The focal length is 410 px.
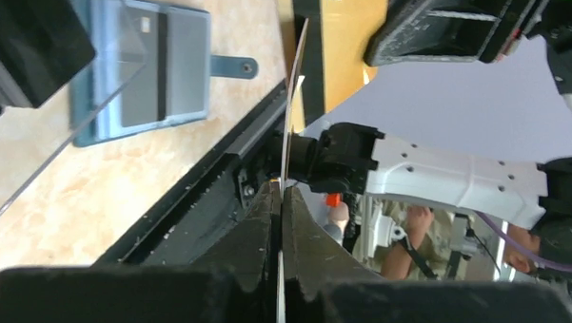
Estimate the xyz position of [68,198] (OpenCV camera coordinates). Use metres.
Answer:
(-0.148, 0.025, 0.276)

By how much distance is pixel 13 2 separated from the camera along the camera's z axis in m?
0.19

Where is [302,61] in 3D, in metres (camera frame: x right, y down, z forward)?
(0.006, -0.037, 0.151)

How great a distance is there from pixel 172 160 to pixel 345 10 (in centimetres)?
27.0

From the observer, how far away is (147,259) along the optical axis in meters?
0.37

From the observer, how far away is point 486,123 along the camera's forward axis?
2.506 ft

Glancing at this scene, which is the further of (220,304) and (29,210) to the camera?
(29,210)

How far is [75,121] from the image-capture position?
268 mm

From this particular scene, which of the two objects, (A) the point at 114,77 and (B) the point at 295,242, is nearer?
(B) the point at 295,242

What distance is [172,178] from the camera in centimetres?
38.7

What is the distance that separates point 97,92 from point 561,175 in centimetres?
47.9

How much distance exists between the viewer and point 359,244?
151.9 cm

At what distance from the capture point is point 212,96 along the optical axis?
42.9cm

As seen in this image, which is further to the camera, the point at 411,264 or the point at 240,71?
the point at 411,264

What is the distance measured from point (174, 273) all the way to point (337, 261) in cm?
5.1

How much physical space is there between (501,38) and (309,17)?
12.4 centimetres

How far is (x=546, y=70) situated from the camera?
2.225 ft

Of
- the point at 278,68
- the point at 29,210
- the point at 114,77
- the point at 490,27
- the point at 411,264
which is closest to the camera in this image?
the point at 490,27

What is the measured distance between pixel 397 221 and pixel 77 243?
1.40m

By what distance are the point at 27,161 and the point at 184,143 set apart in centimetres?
16.4

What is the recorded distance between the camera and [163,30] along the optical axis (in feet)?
1.05

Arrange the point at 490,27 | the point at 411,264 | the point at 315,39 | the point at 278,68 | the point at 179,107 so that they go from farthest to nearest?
the point at 411,264, the point at 278,68, the point at 179,107, the point at 490,27, the point at 315,39

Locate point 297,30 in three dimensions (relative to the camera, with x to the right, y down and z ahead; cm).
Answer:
(0.4, -4.6, 14.2)
